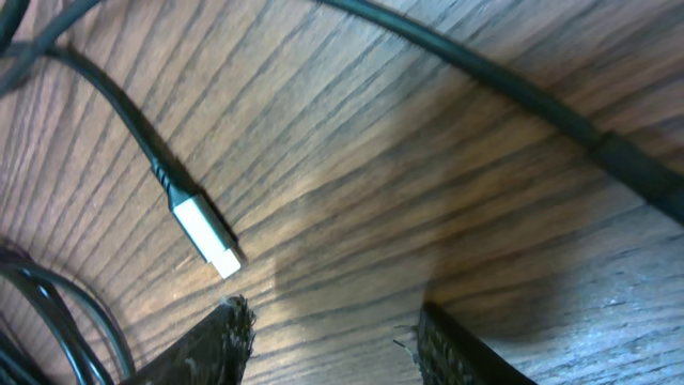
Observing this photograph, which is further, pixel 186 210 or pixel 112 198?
pixel 112 198

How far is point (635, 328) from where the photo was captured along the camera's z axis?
2.99 inches

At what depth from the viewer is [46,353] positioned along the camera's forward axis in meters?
0.209

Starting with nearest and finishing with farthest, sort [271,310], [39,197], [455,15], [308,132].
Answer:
1. [455,15]
2. [308,132]
3. [271,310]
4. [39,197]

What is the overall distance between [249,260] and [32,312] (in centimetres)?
17.5

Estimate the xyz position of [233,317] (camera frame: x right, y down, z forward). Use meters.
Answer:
(-0.024, 0.029, 0.079)

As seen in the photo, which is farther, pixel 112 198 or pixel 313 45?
pixel 112 198

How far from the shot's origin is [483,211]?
81mm

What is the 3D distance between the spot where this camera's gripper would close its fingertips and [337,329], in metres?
0.018

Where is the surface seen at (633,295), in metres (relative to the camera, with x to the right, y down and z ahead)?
(0.064, 0.023, 0.074)

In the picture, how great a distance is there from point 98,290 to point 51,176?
5.6 cm

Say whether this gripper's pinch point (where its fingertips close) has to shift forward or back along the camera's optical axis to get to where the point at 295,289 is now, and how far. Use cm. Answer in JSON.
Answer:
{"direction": "forward", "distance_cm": 1.8}

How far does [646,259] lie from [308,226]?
79mm

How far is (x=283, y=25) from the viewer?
86 mm

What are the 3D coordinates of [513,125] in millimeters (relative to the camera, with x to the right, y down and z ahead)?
(37, -14, 73)

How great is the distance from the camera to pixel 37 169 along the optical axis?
15.0 centimetres

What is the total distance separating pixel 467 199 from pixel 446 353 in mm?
35

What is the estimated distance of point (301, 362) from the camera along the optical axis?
0.122 meters

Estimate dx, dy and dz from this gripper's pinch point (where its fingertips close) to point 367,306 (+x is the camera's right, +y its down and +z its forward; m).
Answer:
(0.009, 0.000, 0.008)

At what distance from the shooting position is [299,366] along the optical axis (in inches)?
4.84

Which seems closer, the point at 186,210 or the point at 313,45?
the point at 313,45

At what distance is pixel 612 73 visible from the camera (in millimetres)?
64

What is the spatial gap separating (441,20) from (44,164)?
0.551 ft

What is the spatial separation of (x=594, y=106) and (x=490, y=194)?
26mm

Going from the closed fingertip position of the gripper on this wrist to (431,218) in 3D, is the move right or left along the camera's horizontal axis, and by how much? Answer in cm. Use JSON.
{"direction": "right", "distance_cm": 2.3}

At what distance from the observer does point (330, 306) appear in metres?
0.109

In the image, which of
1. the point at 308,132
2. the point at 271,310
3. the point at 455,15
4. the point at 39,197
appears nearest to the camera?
the point at 455,15
